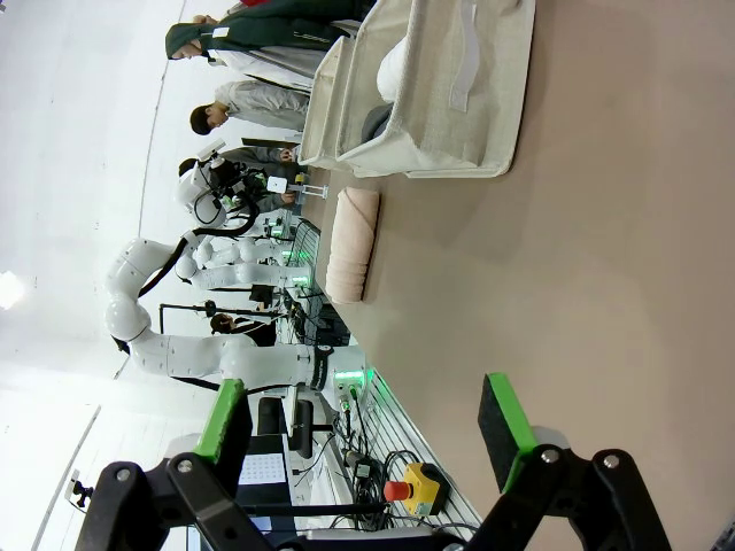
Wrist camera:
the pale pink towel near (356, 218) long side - 211 mm
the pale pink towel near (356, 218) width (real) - 73 mm
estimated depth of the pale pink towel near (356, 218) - 724 mm
